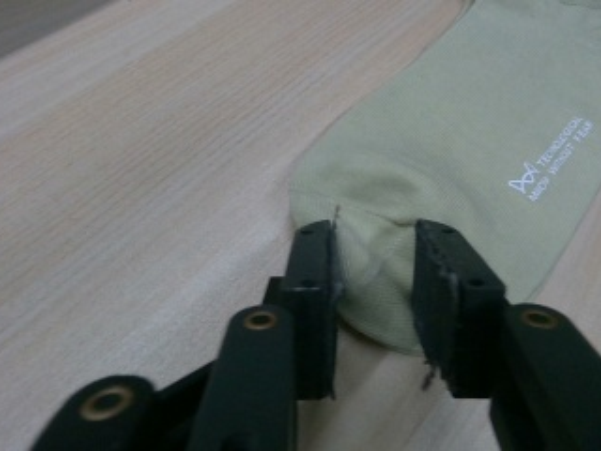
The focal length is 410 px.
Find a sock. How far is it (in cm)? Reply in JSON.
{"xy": [476, 147], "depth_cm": 14.2}
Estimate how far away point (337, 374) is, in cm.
10.5
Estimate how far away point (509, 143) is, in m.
0.145
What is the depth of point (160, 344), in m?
0.102
